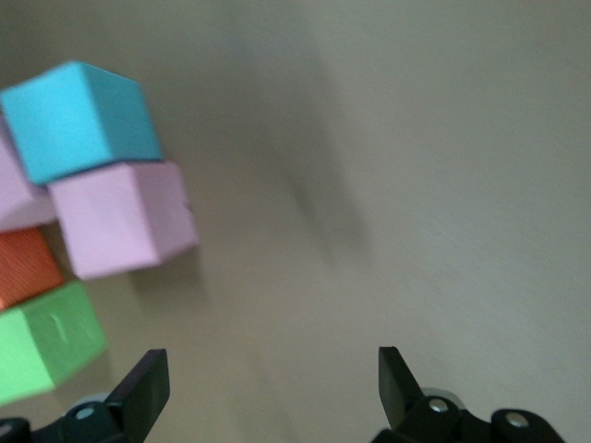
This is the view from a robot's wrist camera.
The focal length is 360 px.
### Would lining up on the pink block at <124, 212> mean heading right? Return a boolean.
false

### Would lining up on the orange-red block at <30, 271> mean heading right? Return a boolean.
false

### How much does the wrist need to advance for the fingertips to be even with the pink block at <124, 212>? Give it in mm.
Something like 59 mm.

### Moving forward 83 mm along where it's aimed, does the hand stay short of the orange-red block at <30, 271>? Return a boolean.
true

### As the gripper's camera sees it, which way, up or down, to aim at the orange-red block at <30, 271>?
Needs to go up.

